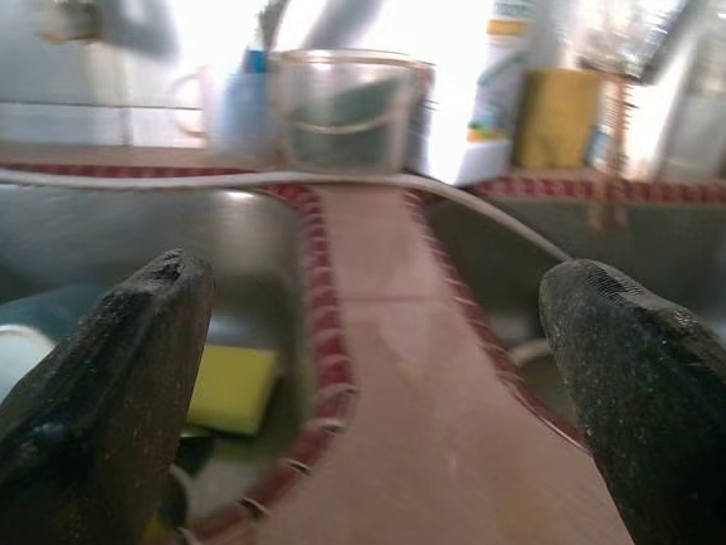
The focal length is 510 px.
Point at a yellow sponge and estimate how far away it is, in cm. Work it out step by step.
Position in the image: (235, 380)
Opposite edges: (223, 431), (243, 348)
Apparent size = √((243 - 223)² + (431 - 348)²) = 85 px
Actual size ≈ 6.6 cm
Depth = focal length × actual size / apparent size = 510 × 6.6 / 85 = 39.6 cm
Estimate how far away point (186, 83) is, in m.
0.457
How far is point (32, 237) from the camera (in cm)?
41.5
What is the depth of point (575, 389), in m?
0.090
